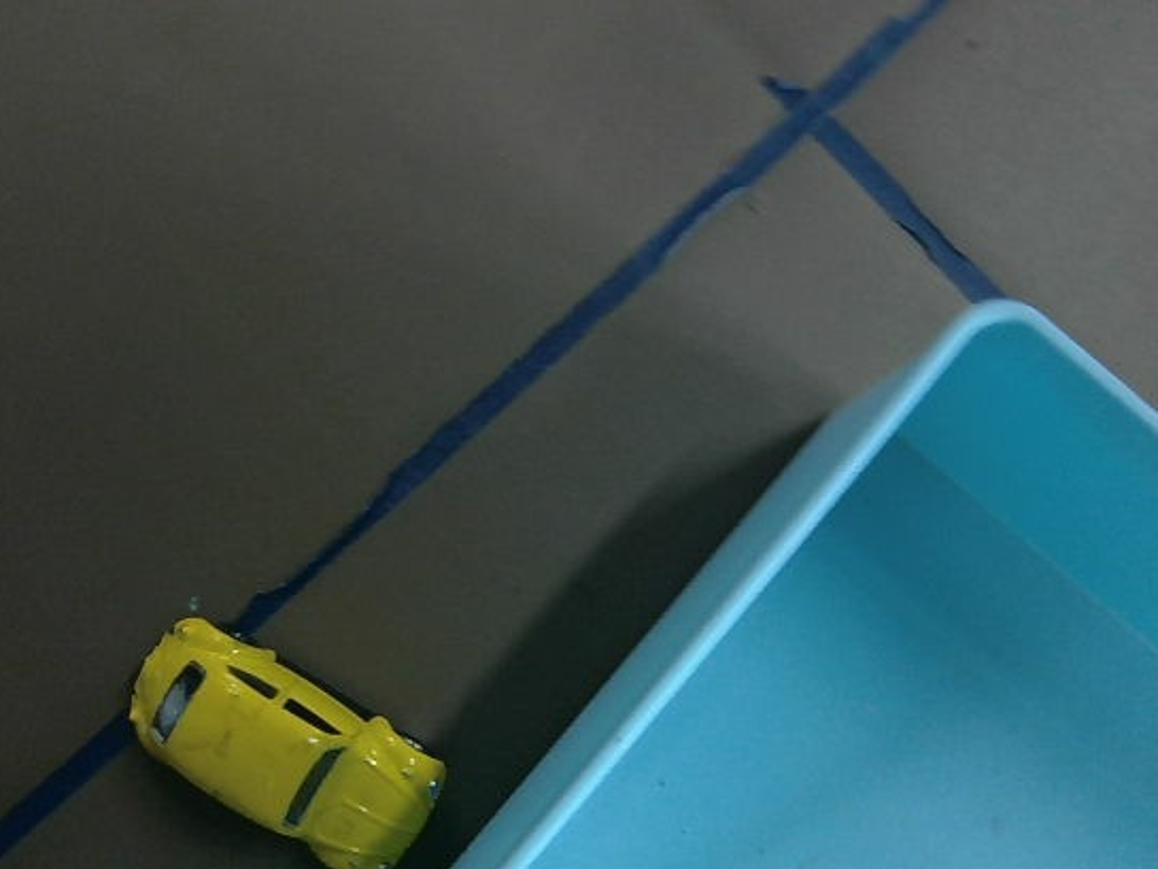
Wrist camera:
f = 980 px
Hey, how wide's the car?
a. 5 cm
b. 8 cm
a
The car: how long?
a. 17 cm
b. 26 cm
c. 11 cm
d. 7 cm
c
